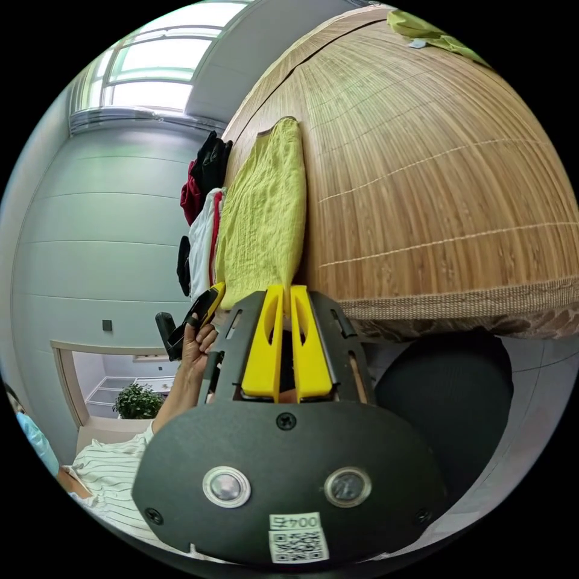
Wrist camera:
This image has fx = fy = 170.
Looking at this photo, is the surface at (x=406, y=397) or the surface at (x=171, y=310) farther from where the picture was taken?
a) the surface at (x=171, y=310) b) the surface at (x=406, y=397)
a
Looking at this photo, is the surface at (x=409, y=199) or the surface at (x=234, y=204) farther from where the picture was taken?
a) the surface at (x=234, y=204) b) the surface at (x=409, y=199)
a
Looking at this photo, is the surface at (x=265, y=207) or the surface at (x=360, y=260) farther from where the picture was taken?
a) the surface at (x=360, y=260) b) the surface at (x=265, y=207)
b
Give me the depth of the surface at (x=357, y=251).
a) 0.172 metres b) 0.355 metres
a
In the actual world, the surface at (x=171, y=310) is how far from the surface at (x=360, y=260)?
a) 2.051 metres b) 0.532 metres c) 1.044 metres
a
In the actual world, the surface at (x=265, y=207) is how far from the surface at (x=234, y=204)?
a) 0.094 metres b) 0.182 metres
b
